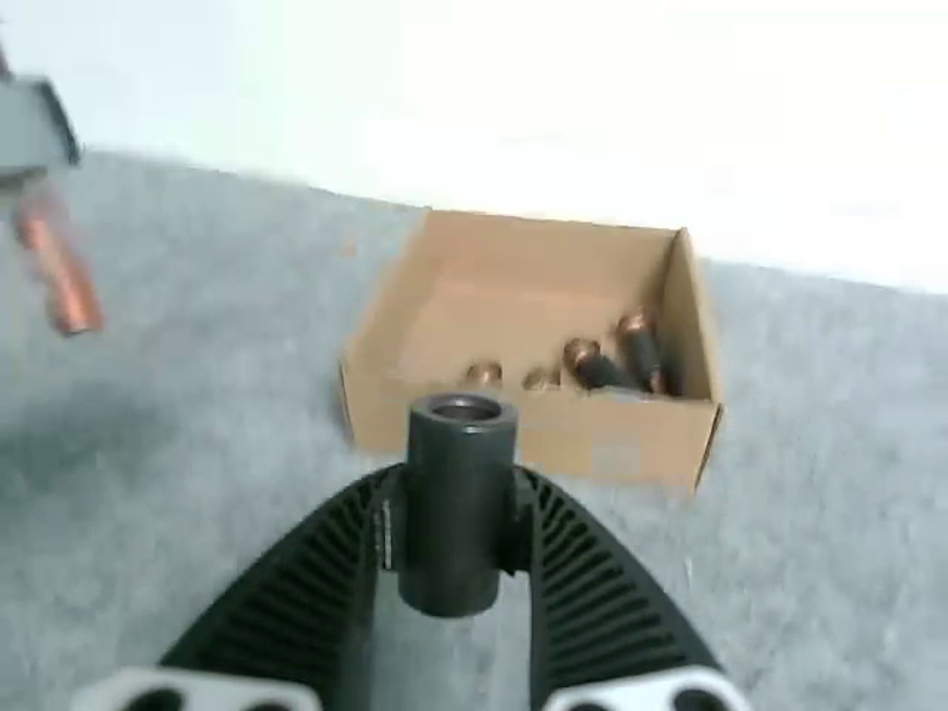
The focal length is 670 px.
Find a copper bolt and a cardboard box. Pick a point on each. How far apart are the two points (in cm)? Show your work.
Copper bolt: at (479, 371), depth ≈ 31.8 cm
Cardboard box: at (498, 288), depth ≈ 40.9 cm
Gap across the image ≈ 5.0 cm
Depth gap = 40.9 - 31.8 = 9.1 cm
Total distance = √(gap across the image² + depth gap²) = √(5.0² + 9.1²) = 10.4 cm
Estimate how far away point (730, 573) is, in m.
0.251
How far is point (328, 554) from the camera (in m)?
0.096
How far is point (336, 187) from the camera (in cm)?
53.0
